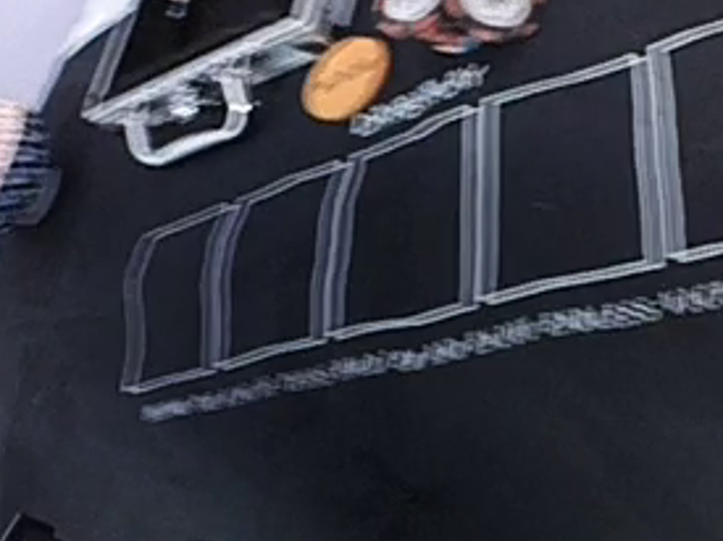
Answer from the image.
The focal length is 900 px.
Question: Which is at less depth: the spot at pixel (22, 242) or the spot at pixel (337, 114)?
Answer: spot at pixel (337, 114)

